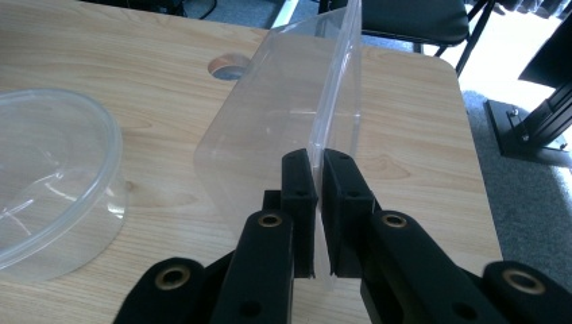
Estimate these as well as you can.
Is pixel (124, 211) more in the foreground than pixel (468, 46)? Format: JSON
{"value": true}
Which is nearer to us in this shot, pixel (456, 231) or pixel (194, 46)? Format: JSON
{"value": "pixel (456, 231)"}
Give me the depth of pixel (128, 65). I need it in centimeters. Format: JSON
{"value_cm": 31.6}
